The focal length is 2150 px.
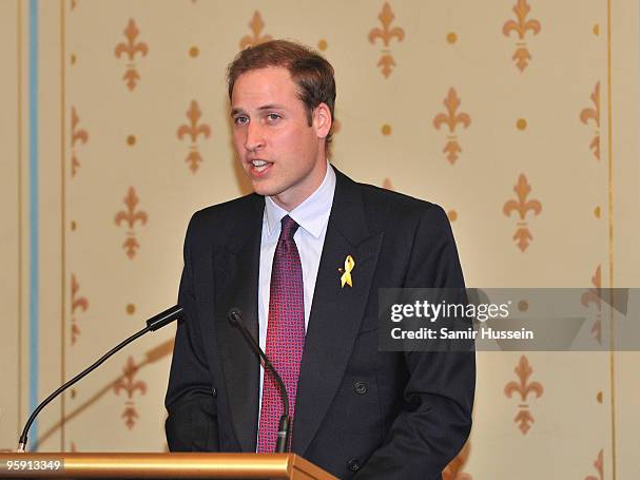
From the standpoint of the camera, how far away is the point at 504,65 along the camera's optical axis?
7.15 meters

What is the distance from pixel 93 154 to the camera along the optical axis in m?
7.62

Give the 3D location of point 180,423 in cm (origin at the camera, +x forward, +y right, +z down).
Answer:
(506, -33, 43)

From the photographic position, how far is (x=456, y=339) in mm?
4887

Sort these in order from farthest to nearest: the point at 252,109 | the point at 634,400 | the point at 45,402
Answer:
the point at 634,400 > the point at 252,109 > the point at 45,402

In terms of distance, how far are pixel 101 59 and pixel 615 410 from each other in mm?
2198

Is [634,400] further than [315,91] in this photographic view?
Yes

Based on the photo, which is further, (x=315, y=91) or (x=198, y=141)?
(x=198, y=141)

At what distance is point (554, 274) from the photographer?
705 cm

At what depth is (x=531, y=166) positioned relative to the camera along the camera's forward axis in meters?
7.11

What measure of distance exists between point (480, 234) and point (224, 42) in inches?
45.4

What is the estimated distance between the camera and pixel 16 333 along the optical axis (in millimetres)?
7641

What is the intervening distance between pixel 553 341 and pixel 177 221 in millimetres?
1415

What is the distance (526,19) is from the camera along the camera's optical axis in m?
7.13

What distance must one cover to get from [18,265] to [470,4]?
1.86m

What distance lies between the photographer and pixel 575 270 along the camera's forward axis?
23.1 ft

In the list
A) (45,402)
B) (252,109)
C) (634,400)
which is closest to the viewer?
(45,402)

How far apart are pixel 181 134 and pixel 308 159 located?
2.36 meters

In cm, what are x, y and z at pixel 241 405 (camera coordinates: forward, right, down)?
(494, -18, 38)

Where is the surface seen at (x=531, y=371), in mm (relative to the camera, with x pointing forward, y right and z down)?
(7109, 700, 436)

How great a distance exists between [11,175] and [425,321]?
313 centimetres

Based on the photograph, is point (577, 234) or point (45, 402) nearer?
point (45, 402)

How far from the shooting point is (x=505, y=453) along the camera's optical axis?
23.4 feet
